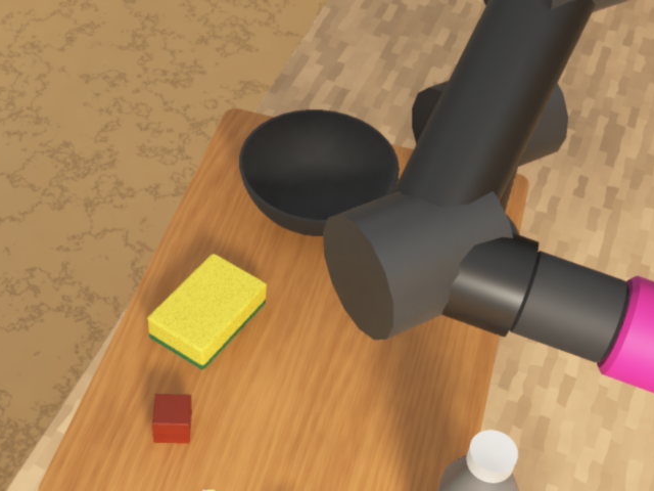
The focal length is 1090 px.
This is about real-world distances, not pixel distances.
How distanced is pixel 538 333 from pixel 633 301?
6.1cm

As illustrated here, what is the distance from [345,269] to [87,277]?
4.164ft

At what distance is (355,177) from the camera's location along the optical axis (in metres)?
1.05

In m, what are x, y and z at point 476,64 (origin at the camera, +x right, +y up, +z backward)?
(0.095, 0.115, -0.695)

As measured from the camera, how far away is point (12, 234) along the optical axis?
76.54 inches

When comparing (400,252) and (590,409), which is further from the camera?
(590,409)

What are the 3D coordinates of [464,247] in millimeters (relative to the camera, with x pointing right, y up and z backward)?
(85, -1, -671)

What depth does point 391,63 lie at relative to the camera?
3.908 feet

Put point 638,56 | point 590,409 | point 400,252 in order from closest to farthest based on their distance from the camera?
point 400,252
point 590,409
point 638,56

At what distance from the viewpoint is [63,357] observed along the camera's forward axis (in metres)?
1.78

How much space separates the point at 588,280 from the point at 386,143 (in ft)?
1.25

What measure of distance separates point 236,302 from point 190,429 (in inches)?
4.63

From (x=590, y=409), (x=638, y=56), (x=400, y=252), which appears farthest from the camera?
(x=638, y=56)

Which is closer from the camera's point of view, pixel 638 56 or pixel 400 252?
pixel 400 252

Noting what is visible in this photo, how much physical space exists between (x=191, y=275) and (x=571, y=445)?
347 millimetres

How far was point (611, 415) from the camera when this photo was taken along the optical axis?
0.91 meters

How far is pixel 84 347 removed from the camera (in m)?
1.79

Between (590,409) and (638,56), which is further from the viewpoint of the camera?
(638,56)

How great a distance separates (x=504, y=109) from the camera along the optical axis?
0.69m

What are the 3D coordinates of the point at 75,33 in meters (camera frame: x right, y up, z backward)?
(-0.541, 0.456, -2.333)

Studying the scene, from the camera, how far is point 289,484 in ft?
2.76

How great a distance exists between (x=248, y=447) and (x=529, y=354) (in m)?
0.26

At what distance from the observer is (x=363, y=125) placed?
1.04m
